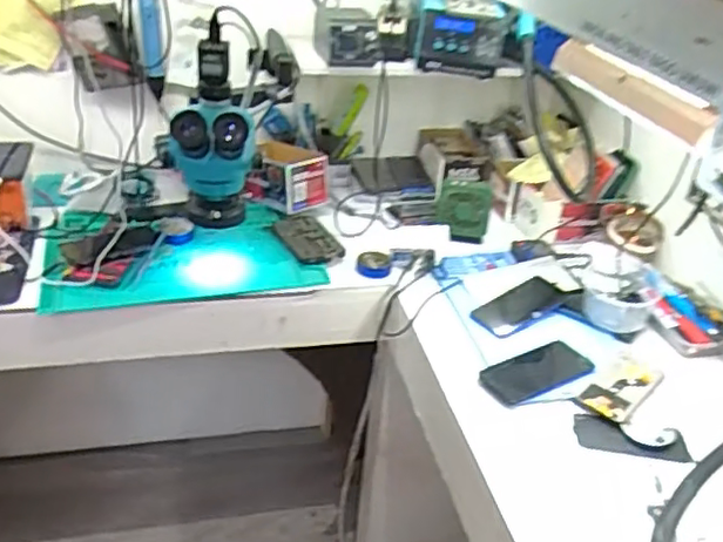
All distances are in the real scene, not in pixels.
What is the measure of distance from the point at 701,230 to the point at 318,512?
107.9 centimetres

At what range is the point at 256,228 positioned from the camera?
128.7cm

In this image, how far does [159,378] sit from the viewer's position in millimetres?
1749

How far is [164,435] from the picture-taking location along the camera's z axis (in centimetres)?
184.9

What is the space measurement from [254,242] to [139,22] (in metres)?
0.401

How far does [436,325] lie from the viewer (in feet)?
3.605

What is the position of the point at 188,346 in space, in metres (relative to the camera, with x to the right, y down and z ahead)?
(-0.277, 0.121, 1.149)

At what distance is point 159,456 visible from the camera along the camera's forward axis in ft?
5.937

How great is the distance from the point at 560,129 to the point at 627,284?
37.6cm

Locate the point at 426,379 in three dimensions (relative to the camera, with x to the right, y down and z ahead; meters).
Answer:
(0.098, 0.164, 1.083)

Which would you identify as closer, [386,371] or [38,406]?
[386,371]

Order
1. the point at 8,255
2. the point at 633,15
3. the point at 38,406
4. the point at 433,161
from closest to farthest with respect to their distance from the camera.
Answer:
the point at 633,15 < the point at 8,255 < the point at 433,161 < the point at 38,406

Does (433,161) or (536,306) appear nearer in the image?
(536,306)

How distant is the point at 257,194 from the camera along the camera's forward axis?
133.4 centimetres

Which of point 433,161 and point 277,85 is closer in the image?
point 277,85

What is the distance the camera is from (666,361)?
1.041m

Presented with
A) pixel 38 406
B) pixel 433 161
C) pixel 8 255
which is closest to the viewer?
pixel 8 255

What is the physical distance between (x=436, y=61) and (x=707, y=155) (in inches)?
26.27

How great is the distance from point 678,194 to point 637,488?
0.477 metres

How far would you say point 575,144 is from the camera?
144.7cm

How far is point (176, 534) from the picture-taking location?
1605 millimetres

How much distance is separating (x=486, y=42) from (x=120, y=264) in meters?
0.710

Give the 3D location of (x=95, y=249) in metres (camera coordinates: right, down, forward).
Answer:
(-0.443, -0.036, 1.196)
